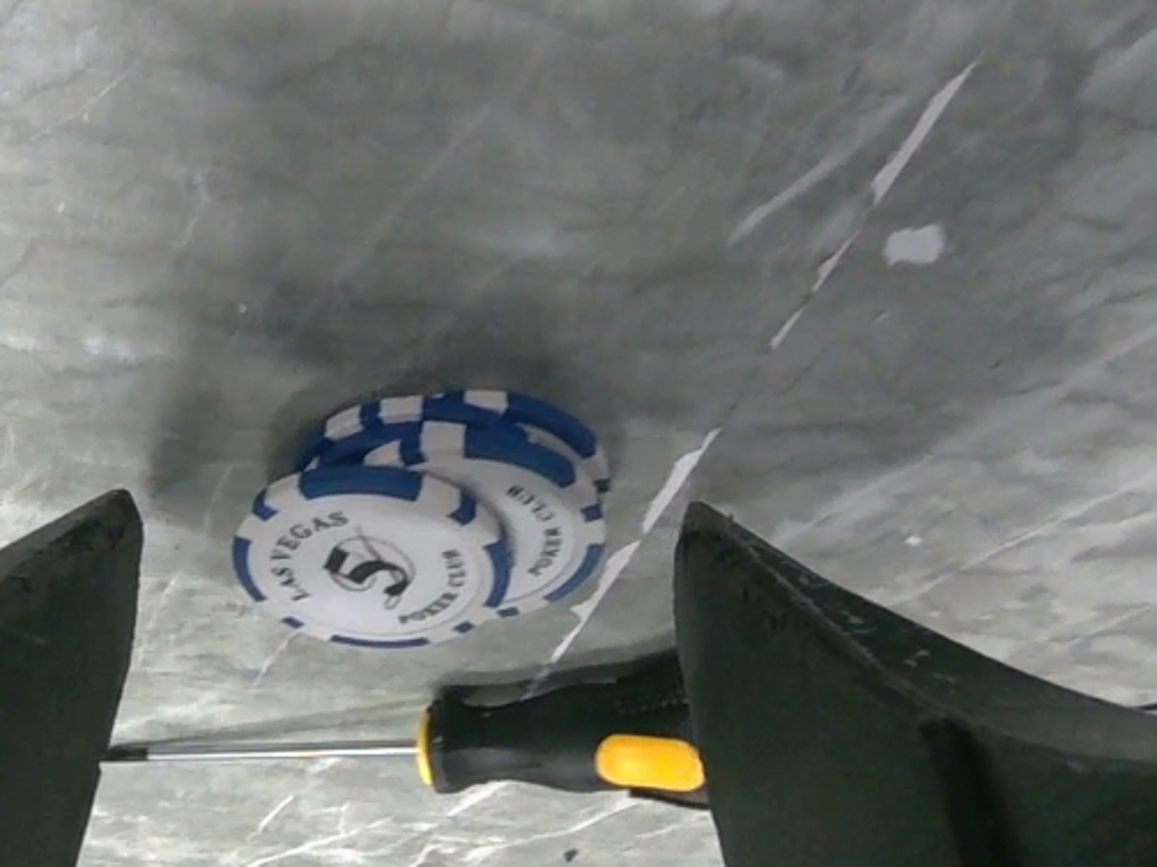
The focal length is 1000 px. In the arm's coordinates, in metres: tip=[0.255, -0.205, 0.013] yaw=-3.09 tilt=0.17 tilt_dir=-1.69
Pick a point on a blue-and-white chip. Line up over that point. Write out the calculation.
Blue-and-white chip: pixel (373, 553)
Spot straight below the gripper: (407, 513)
Offset right in the image ≈ -0.005 m
Offset up in the image ≈ 0.003 m
Image right, in the arm's axes = (cos(yaw), sin(yaw)) = (cos(-3.09), sin(-3.09)) = (-0.999, -0.052)
Image up, in the arm's axes = (-sin(yaw), cos(yaw)) = (0.052, -0.999)
Move = offset right * image right + offset up * image up = -0.005 * (-0.999, -0.052) + 0.003 * (0.052, -0.999) = (0.005, -0.003) m
New position = tip + move = (0.255, -0.205) + (0.005, -0.003) = (0.260, -0.208) m
Length of the move = sqrt(0.005^2 + (-0.003)^2) = 0.006 m
Lined up to begin with (within 0.02 m)? 0.006 < 0.02, so yes
